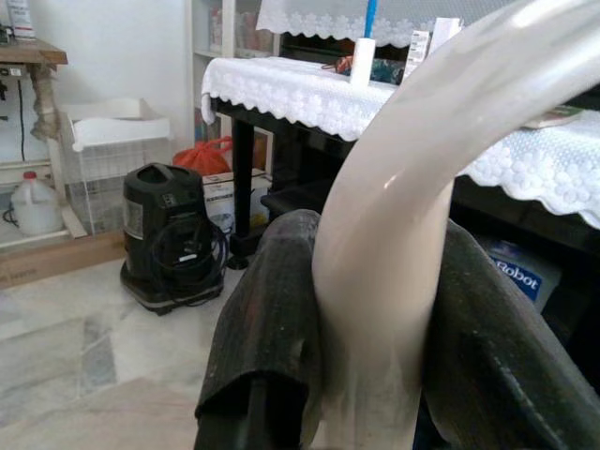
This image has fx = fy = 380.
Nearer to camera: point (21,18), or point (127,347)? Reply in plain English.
Depth-wise, of point (21,18) and point (127,347), the nearer is point (127,347).
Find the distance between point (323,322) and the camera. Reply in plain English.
The depth of point (323,322) is 6 cm.
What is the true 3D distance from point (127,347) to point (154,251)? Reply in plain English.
The straight-line distance between point (127,347) and point (154,251) is 27 cm.
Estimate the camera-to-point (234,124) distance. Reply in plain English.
The distance between the lens and point (234,124) is 119 cm.
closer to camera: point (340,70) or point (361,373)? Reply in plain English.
Of point (340,70) and point (361,373), the camera is closer to point (361,373).
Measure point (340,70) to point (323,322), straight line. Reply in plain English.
The distance separating point (340,70) and point (323,322) is roughly 99 cm.
